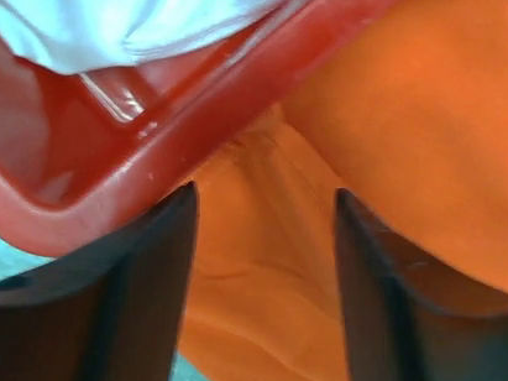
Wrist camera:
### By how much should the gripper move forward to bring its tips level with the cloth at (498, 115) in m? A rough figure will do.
Around 0.06 meters

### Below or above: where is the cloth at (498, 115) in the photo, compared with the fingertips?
Above

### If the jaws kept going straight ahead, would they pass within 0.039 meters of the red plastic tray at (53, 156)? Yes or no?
No

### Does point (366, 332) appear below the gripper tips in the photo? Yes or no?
Yes

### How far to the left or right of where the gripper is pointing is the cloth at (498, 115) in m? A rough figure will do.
Right by 0.09 meters

